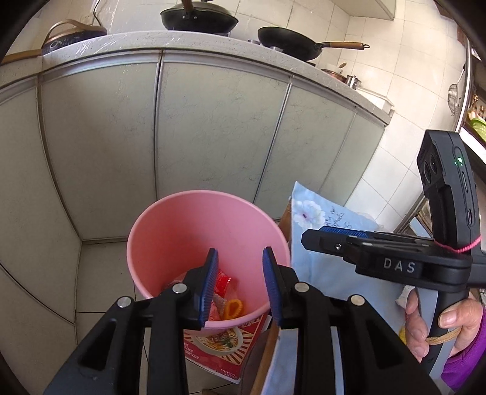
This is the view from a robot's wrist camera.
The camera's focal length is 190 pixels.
Operator: does the floor before grey cabinet doors at [212, 128] sit closer to the lens than the pink bin at [170, 231] does
A) No B) Yes
Robot: A
Operator: Quick check: how far is the pink bin at [170, 231] from the floor before grey cabinet doors at [212, 128]?
A) 108 mm B) 349 mm C) 194 mm
Robot: B
Operator: What is the depth value of the point at [294, 206]?
A) 823 mm B) 531 mm C) 343 mm D) 221 mm
Robot: C
Operator: How far does the camera sit from the point at [226, 62]?
A) 110 mm B) 208 mm C) 394 mm D) 58 mm
Robot: C
Operator: From the viewpoint of this shot, is the point at [266, 51] under 590 mm away?
A) Yes B) No
Robot: A
Operator: I'd like to know the distance between the point at [226, 62] and the point at [351, 133].
A) 655 mm B) 443 mm C) 969 mm
Robot: A
